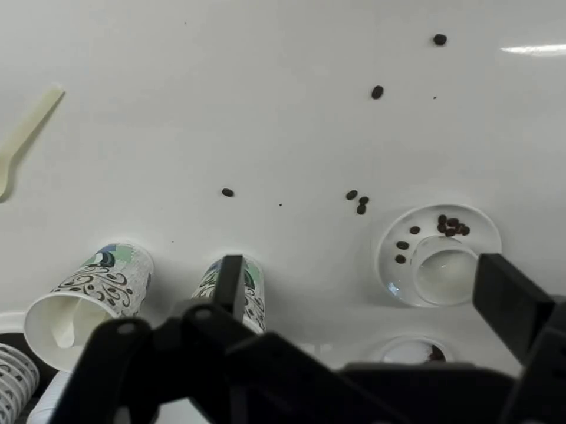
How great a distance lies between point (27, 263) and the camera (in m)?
0.475

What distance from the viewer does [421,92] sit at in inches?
14.70

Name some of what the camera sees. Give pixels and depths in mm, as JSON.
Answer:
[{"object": "cup", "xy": [443, 275], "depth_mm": 424}]

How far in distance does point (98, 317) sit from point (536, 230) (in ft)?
1.399

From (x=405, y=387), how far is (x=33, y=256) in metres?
0.483

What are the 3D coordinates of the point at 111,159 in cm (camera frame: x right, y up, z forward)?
(-16.5, 5.1, 41.6)

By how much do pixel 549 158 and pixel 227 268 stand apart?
0.367 meters

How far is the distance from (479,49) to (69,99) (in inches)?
14.06

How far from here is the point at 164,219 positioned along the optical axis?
44.2 cm

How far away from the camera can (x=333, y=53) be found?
36.4 centimetres

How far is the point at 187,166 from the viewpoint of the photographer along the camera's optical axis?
1.361 feet

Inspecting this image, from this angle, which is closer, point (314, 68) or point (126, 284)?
point (314, 68)

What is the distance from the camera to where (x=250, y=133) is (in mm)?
398

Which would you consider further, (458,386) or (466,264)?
(466,264)

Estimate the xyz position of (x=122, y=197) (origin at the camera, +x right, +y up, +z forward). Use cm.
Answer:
(-16.1, 1.5, 43.3)

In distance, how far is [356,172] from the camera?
40.8cm

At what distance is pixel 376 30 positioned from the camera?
354 mm

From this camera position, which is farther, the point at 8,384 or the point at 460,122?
the point at 8,384
